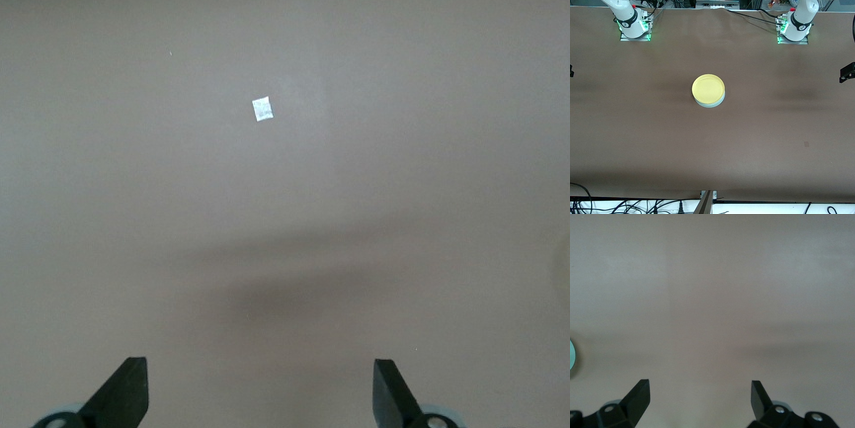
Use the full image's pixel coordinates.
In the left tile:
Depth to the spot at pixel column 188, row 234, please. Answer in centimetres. Around 58.0 cm
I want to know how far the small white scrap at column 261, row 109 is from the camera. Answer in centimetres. Around 55.2 cm
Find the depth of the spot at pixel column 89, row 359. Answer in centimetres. Around 61.1 cm
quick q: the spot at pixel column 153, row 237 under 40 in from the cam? Yes
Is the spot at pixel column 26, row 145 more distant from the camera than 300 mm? Yes
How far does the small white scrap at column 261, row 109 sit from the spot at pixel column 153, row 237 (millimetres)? Around 251 mm
